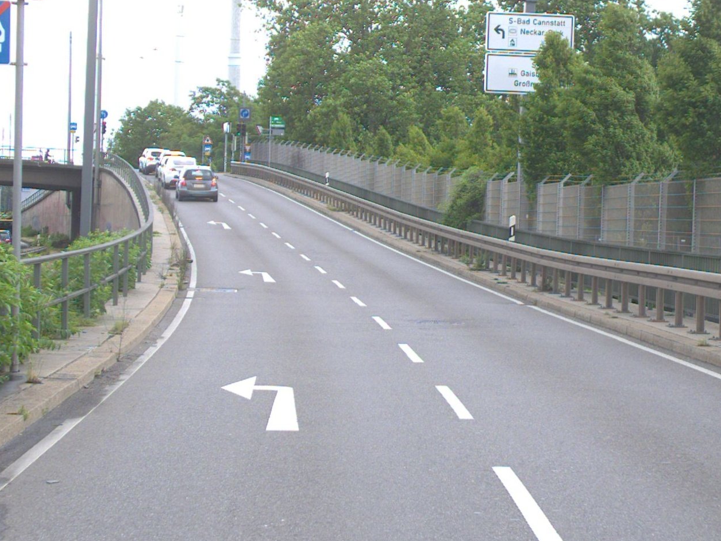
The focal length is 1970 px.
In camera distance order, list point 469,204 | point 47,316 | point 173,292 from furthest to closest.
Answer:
point 469,204 → point 173,292 → point 47,316

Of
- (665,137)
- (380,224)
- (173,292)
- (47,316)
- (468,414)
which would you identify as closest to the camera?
(468,414)

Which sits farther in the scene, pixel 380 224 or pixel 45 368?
pixel 380 224

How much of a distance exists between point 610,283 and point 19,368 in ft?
60.4

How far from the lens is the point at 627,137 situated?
3725 cm

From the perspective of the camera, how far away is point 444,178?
6428 centimetres

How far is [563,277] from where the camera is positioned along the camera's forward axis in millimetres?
38571

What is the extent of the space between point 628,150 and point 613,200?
59.9 inches

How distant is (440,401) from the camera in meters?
17.4

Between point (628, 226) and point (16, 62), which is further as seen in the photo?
point (628, 226)

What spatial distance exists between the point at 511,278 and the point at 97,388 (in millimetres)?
24628

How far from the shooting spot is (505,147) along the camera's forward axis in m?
61.7

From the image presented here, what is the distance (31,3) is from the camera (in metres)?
18.0

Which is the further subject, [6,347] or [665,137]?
[665,137]

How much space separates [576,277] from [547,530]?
27.9m

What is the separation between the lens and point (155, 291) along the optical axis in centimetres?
3445

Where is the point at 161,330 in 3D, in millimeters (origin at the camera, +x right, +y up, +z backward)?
(-2604, -775, -25850)

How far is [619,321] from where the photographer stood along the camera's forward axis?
95.0 ft

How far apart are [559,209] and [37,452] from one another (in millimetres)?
32345

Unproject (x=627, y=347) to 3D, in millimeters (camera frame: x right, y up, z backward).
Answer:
(3347, -960, -24708)

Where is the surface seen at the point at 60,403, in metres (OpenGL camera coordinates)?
(-2.37, -1.05, -15.61)

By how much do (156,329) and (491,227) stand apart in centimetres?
2834

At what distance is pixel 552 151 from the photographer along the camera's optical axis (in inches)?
1783
